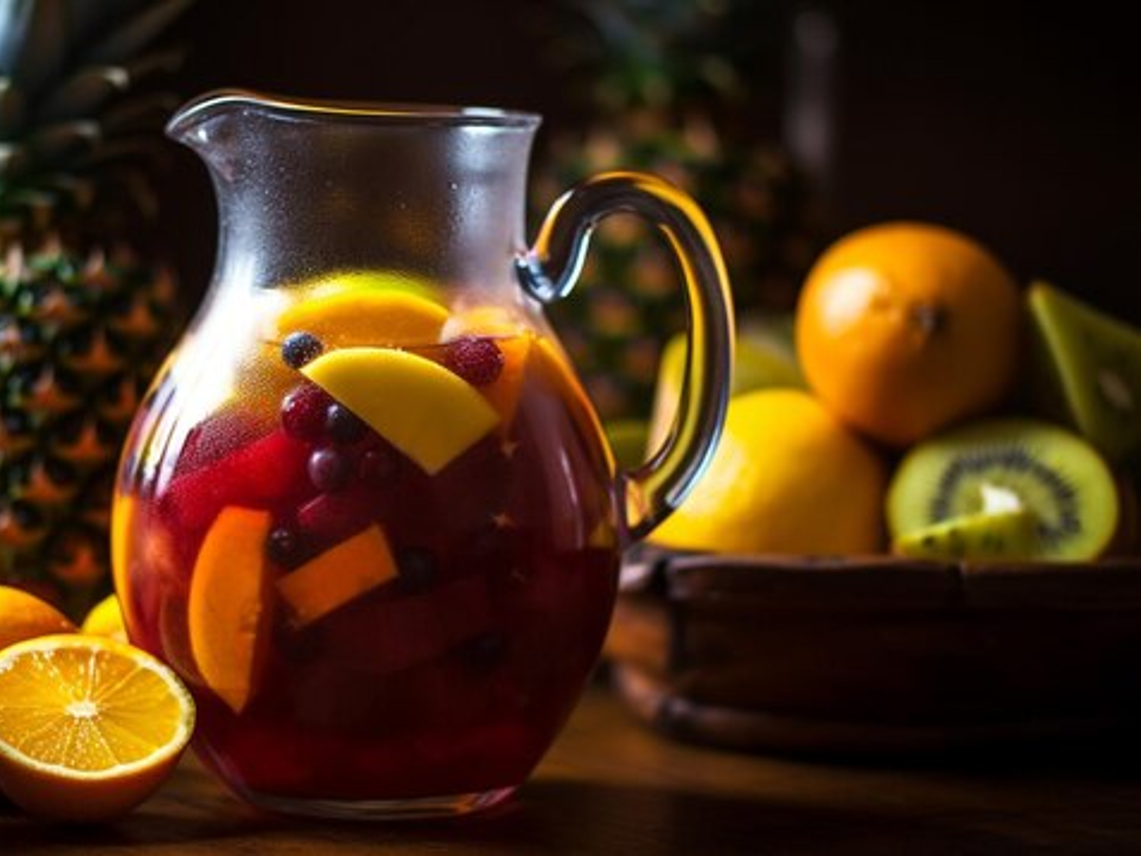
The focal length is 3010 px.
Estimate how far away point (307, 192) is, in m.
0.91
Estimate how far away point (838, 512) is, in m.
1.06
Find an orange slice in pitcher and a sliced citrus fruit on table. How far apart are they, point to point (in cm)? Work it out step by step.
Orange slice in pitcher: pixel (230, 603), depth ≈ 87.1 cm
Sliced citrus fruit on table: pixel (80, 725), depth ≈ 88.6 cm
Gap in the image plane ≈ 5.8 cm
Depth gap = 88.6 − 87.1 = 1.5 cm
Distance = √(gap in the image plane² + depth gap²) = √(5.8² + 1.5²) = 6.0 cm
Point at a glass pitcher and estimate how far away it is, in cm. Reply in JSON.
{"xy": [393, 457], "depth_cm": 86.5}
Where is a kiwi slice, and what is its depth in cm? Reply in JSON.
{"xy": [1010, 486], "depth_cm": 104.9}
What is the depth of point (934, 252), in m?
1.08
